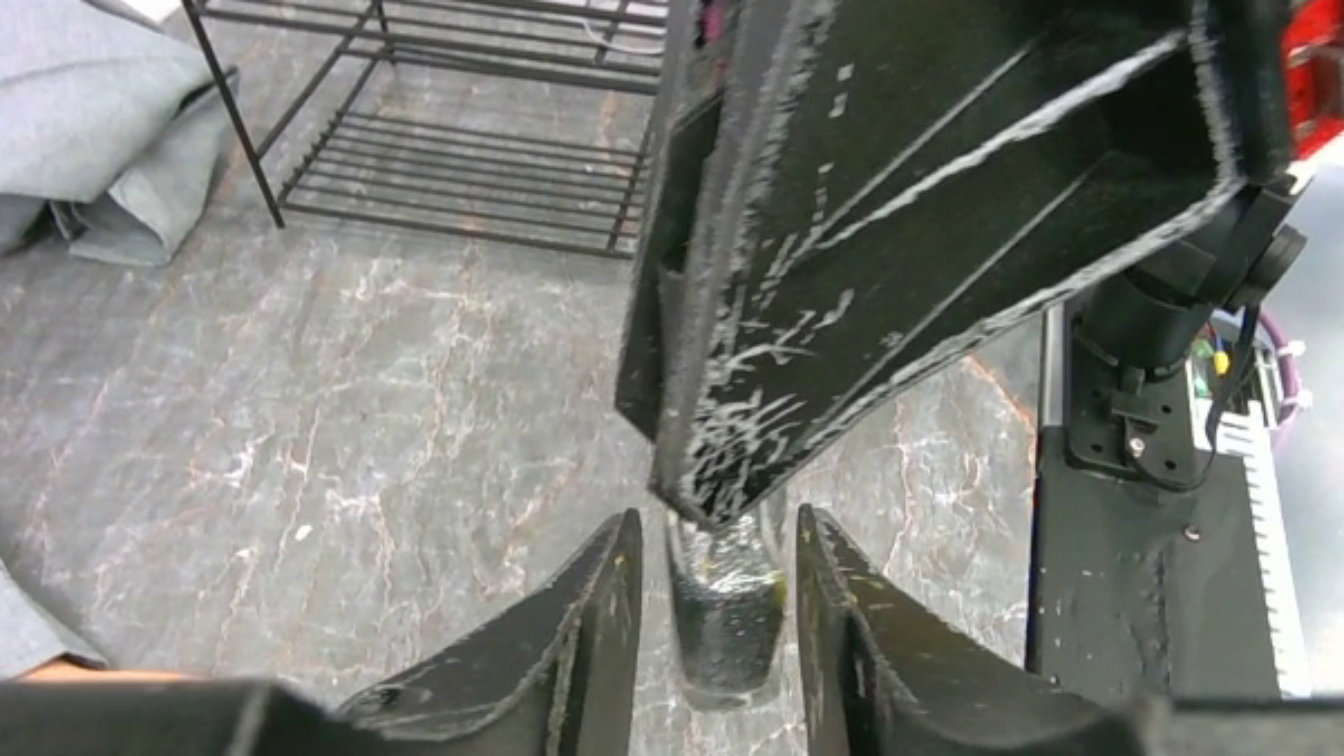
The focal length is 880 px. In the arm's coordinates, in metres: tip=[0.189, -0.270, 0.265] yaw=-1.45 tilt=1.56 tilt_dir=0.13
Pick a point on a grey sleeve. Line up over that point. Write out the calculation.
Grey sleeve: at (32, 636)
Spot straight below the gripper: (718, 531)
Offset right in the picture ≈ -0.271 m
Offset up in the picture ≈ 0.070 m (as if seen from straight overhead; perspective puts the point's pixel below the landing spot)
Picture right, in the arm's axes = (cos(yaw), sin(yaw)) = (cos(-1.45), sin(-1.45)) = (0.121, -0.993)
Picture up, in the arm's axes = (-sin(yaw), cos(yaw)) = (0.993, 0.121)
Move = offset right × picture right + offset up × picture up = -0.271 × (0.121, -0.993) + 0.070 × (0.993, 0.121) = (0.037, 0.278) m
New position = tip + move = (0.189, -0.270) + (0.037, 0.278) = (0.226, 0.008) m
Length of the move = √(0.037² + 0.278²) = 0.280 m
Lined up already (within 0.02 m)? 0.280 ≥ 0.02, so no
